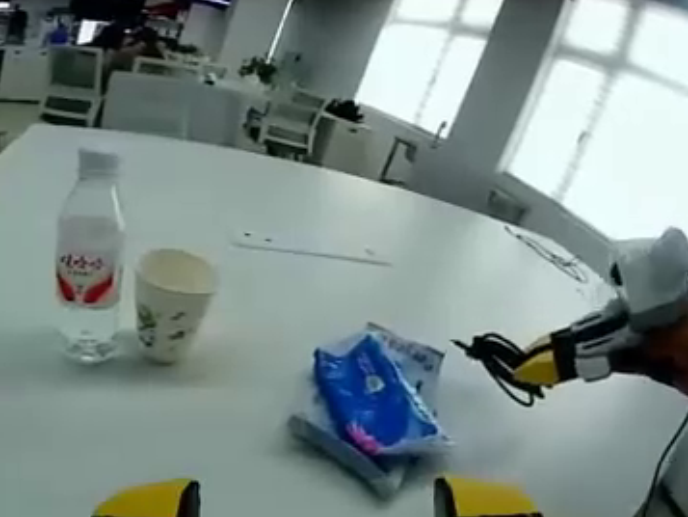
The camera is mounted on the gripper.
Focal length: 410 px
Prompt: After turning the image a quarter turn counterclockwise, would the paper cup sit above or below the blue tissue pack?
Response: Below

Prompt: If you read the image row by row starting at the top edge, which of the paper cup or the blue tissue pack comes up first?
Response: The paper cup

Prompt: Making a collage where they overlap and the real depth order is kept, which of the flush power strip or the blue tissue pack goes behind?
Response: The flush power strip

Prompt: If someone said the paper cup is farther from the camera than the flush power strip, would they be wrong or right?
Response: Wrong

Prompt: Which way should the wrist shift in the image, left or right, to go from hovering above the paper cup to hovering above the flush power strip?
Response: Right

